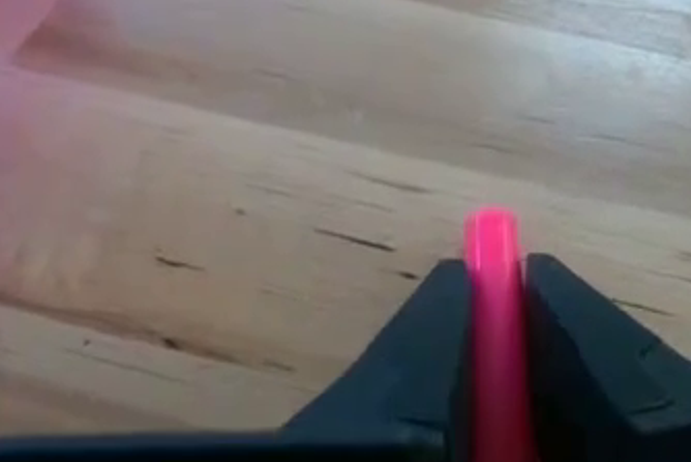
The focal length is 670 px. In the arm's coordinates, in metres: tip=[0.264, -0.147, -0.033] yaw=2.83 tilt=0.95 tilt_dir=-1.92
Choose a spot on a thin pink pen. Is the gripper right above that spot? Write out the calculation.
Thin pink pen: pixel (491, 284)
Spot straight below the gripper: (485, 287)
Offset right in the image ≈ 0.000 m
Offset up in the image ≈ -0.005 m
Image right, in the arm's axes = (cos(yaw), sin(yaw)) = (cos(2.83), sin(2.83)) = (-0.952, 0.307)
Image up, in the arm's axes = (-sin(yaw), cos(yaw)) = (-0.307, -0.952)
Move = offset right * image right + offset up * image up = 0.000 * (-0.952, 0.307) + (-0.005) * (-0.307, -0.952) = (0.002, 0.005) m
Goal = tip + move = (0.264, -0.147) + (0.002, 0.005) = (0.266, -0.142) m
Length of the move = sqrt(0.002^2 + 0.005^2) = 0.005 m
Lined up (within 0.02 m)? 0.005 < 0.02, so yes
